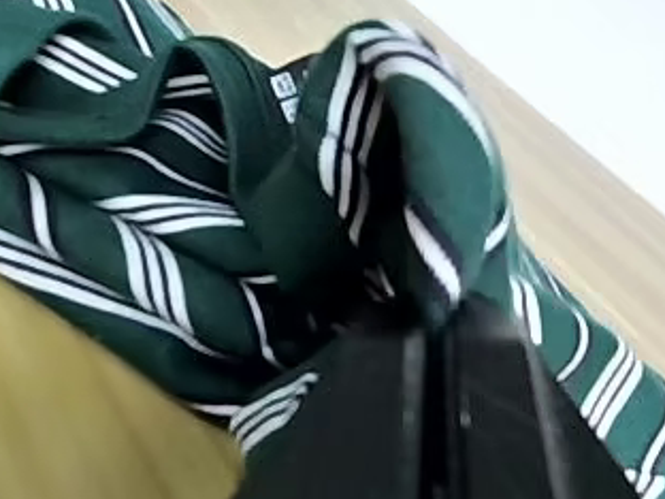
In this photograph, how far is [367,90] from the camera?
0.091m

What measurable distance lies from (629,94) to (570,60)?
2.51 inches

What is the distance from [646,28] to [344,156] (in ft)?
1.891

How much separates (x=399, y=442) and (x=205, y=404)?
3.77 inches

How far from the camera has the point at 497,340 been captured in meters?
0.074

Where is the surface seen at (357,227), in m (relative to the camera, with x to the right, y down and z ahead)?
(0.004, -0.003, 0.099)

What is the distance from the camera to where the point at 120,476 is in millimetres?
141

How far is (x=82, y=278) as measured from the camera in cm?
15.6

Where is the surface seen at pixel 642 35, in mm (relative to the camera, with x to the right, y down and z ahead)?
(279, -193, 570)

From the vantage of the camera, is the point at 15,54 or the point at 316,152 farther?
the point at 15,54

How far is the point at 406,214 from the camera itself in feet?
0.283

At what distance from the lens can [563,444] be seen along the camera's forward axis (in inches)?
2.54

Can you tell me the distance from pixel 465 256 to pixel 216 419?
3.64 inches

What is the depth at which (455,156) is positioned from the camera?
85 millimetres

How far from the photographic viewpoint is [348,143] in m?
0.097

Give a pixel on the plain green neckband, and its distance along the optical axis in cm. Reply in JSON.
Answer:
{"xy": [5, 75], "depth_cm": 17.3}

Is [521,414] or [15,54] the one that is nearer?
[521,414]
